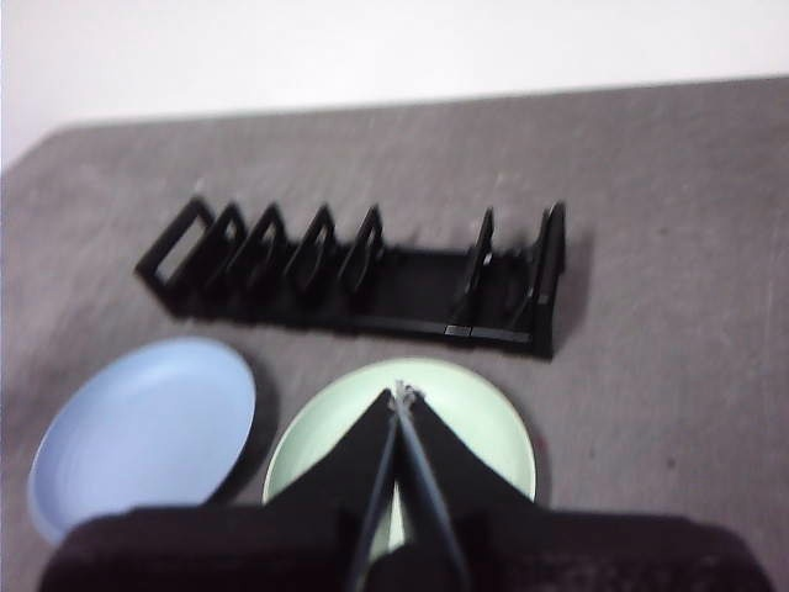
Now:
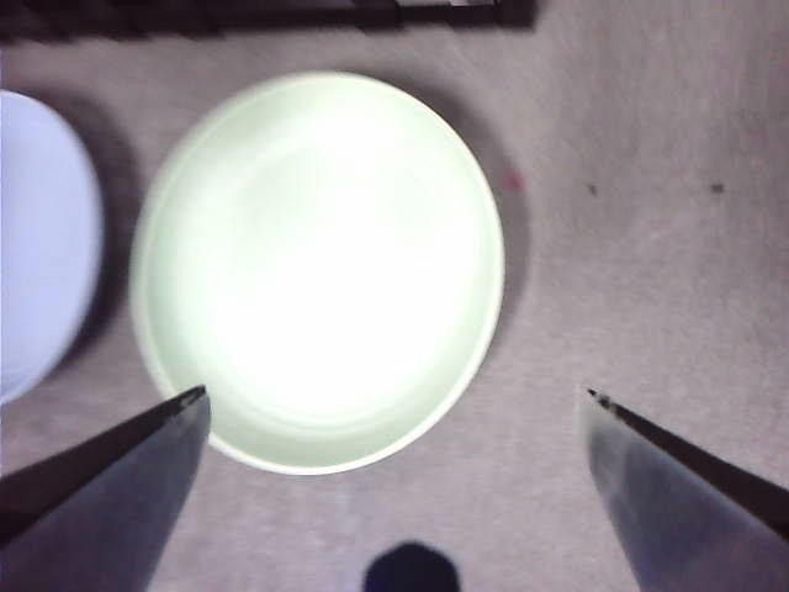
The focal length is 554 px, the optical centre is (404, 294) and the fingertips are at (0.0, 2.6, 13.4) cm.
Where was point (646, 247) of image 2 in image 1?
[629, 494]
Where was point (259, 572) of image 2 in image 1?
out of view
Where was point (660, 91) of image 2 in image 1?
[629, 404]
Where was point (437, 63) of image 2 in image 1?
[493, 369]
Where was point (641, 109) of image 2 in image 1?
[619, 412]
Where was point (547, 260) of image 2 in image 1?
[564, 495]
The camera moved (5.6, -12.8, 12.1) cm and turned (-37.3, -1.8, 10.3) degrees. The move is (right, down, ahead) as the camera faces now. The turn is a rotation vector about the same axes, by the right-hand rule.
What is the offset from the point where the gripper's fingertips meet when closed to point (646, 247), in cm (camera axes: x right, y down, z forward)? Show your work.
In image 1: (629, 494)
Lens distortion: small
With the camera's turn undone = (629, 494) rotated by (37.3, 1.8, -10.3) degrees = (651, 75)
Disparity in y = 75 - 247 = -172 px
Pixels from centre = 75 - 294 = -219 px
Depth = (focal length * move down - pixels from centre * move ahead) / disparity = (554 * (-12.8) - (-219) * 12.1) / (-172) = (-7091.2 - (-2649.9)) / (-172) = -4441.3 / (-172) = 25.8 cm
Right of the camera = (x - centre x) * depth / focal length = (646 - 404) * 25.8 / 554 = 11.3 cm
Down from the camera = (y - centre y) * depth / focal length = (247 - 294) * 25.8 / 554 = -2.2 cm
From the fingertips = (right, down, depth) - fingertips = (11.3, -2.2, 25.8) - (0.0, 2.6, 13.4) = (11.3, -4.8, 12.4) cm
Between the fingers? no
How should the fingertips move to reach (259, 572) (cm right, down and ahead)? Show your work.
In image 1: out of view, so can't triangulate
Estimated depth ~ 30.5 cm
Right of the camera = (x - centre x) * depth / focal length = (259 - 404) * 30.5 / 554 = -8.0 cm
Down from the camera = (y - centre y) * depth / focal length = (572 - 294) * 30.5 / 554 = 15.3 cm
From the fingertips = (right, down, depth) - fingertips = (-8.0, 15.3, 30.5) - (0.0, 2.6, 13.4) = (-8.0, 12.7, 17.1) cm
Between the fingers? no
